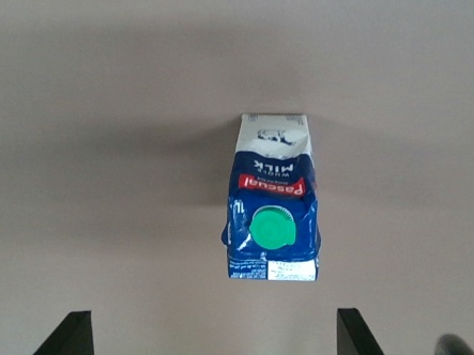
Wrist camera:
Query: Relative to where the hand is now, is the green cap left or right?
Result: right
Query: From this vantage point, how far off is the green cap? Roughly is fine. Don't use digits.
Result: thirty centimetres
